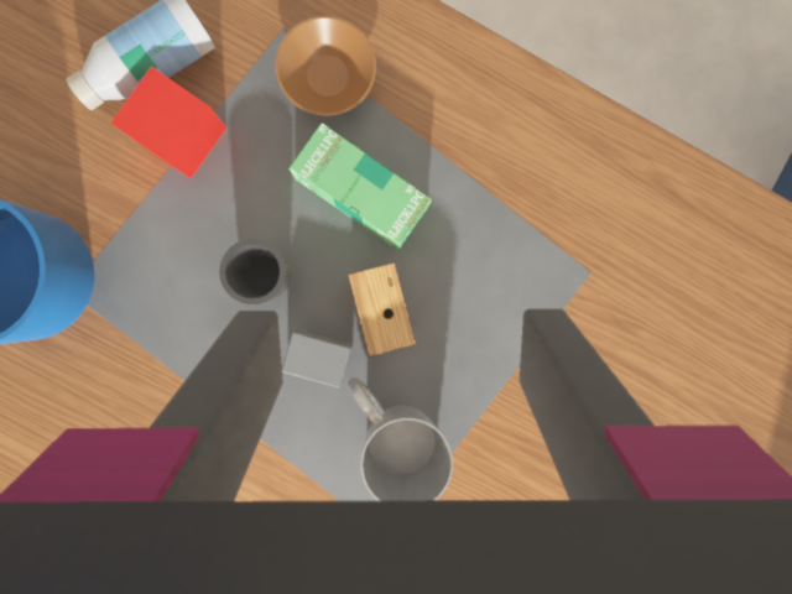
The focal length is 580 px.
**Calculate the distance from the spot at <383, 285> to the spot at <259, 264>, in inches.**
5

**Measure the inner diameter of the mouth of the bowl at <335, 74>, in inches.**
3

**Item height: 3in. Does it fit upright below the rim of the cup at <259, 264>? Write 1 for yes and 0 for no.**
0

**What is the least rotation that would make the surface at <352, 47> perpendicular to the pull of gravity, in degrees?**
43

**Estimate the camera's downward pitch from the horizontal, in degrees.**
87

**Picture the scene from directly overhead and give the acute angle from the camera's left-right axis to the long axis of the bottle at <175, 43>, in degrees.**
34

